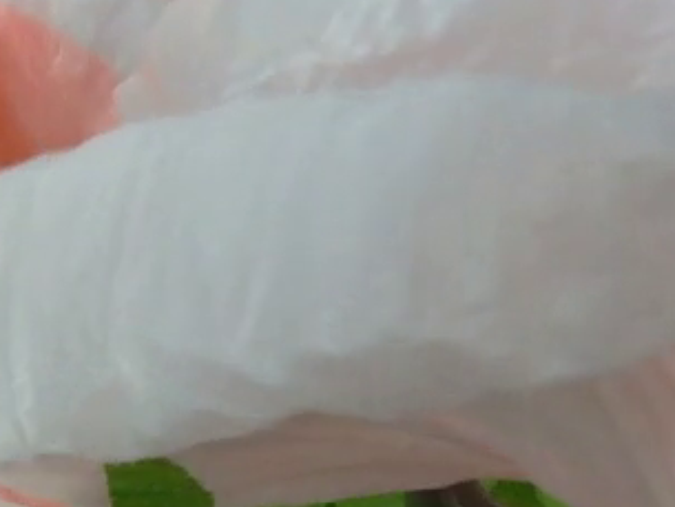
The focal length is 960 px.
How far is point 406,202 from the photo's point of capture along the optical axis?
0.329ft

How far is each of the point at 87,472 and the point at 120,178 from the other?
0.033 metres

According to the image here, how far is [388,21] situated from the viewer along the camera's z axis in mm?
124

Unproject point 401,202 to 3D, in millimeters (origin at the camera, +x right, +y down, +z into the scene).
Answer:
(7, -5, 100)

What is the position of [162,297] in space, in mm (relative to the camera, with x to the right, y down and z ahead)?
(-18, 5, 101)

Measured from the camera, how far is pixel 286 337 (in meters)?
0.097

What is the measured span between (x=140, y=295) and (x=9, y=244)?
0.019m

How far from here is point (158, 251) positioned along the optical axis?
0.337 ft

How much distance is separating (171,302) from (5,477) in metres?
0.033

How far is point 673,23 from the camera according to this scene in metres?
0.130

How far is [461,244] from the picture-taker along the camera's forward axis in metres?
0.101

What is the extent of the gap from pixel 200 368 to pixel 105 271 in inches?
0.62

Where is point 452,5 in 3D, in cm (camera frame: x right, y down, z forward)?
(1.4, -3.1, 12.4)

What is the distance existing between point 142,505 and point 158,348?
0.86 inches

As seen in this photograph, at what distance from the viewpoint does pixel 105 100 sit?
14.0cm

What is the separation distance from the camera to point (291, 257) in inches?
3.89

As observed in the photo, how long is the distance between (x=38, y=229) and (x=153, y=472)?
0.101 ft

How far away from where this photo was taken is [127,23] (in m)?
0.140
